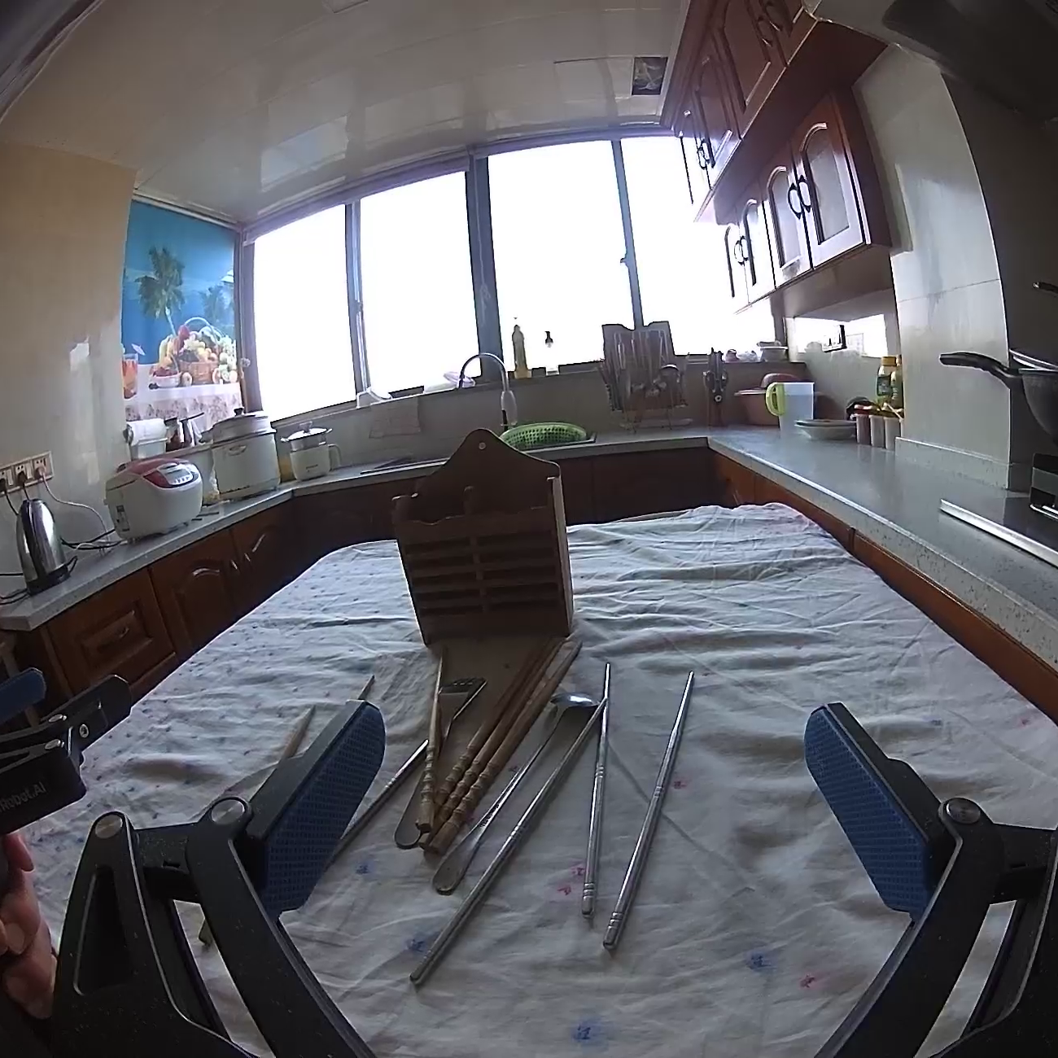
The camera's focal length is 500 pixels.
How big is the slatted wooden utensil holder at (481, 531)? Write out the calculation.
Actual size ≈ 19.0 cm
Edge pixels: (470, 433), (490, 635)
Apparent size = √((490 − 470)² + (635 − 433)²) = 203 px
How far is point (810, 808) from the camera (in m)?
0.21
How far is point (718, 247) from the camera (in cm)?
185.0
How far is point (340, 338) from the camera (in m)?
2.04
